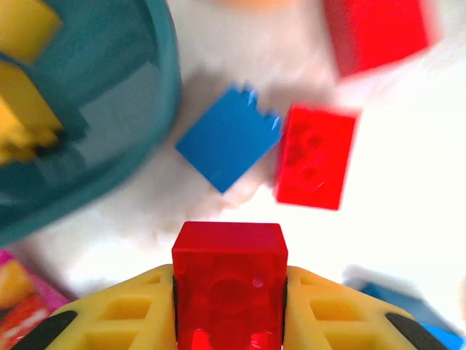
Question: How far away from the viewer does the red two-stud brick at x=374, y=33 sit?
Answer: As far as I can tell, the red two-stud brick at x=374, y=33 is 0.117 meters from the camera.

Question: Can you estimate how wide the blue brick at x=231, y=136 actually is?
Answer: Width-wise, the blue brick at x=231, y=136 comes in at 0.037 meters.

